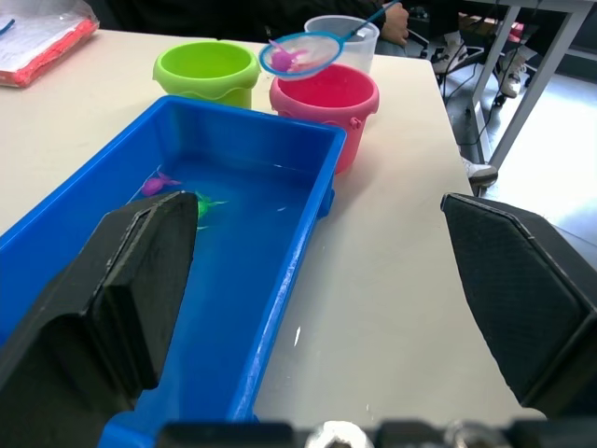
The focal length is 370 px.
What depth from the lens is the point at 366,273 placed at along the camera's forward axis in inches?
12.97

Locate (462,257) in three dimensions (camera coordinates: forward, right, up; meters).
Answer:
(0.090, 0.041, -0.009)

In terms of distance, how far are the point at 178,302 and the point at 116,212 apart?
0.077 ft

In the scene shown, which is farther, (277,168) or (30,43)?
(30,43)

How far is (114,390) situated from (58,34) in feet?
2.60

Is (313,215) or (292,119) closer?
(313,215)

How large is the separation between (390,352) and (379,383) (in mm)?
26

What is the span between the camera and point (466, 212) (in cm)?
8.7

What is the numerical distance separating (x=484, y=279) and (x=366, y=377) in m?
0.21

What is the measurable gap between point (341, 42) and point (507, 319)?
1.224 feet

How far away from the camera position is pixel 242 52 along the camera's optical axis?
1.459ft

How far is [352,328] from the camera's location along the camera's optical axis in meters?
0.29

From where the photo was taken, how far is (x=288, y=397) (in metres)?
0.25

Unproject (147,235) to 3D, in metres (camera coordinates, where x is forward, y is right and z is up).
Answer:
(0.066, -0.027, -0.002)

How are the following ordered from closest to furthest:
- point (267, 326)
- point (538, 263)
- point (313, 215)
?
1. point (538, 263)
2. point (267, 326)
3. point (313, 215)

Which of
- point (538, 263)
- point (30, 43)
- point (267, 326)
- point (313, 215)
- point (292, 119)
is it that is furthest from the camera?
point (30, 43)

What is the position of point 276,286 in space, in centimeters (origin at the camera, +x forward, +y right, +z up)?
(23.0, -1.3, -4.0)

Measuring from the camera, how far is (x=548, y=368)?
62mm

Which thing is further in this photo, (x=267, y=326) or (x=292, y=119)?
(x=292, y=119)

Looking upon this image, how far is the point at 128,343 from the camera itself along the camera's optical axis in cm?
6.2

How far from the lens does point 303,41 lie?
1.284 ft

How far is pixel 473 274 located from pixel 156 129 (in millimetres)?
351

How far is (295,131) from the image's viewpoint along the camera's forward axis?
0.35 meters
